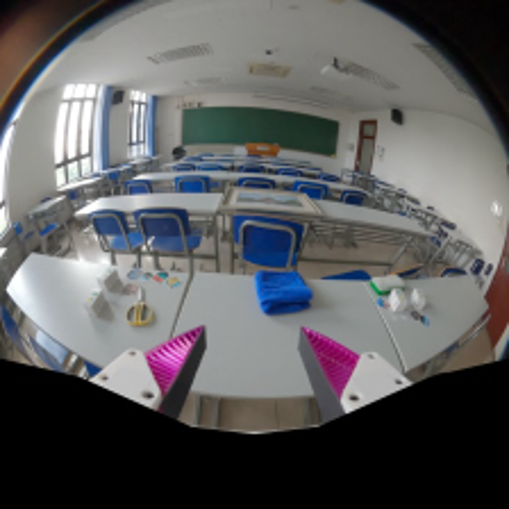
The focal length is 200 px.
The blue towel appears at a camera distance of 0.54 m.
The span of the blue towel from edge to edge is 0.15 m.
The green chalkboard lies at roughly 5.66 m from the camera.
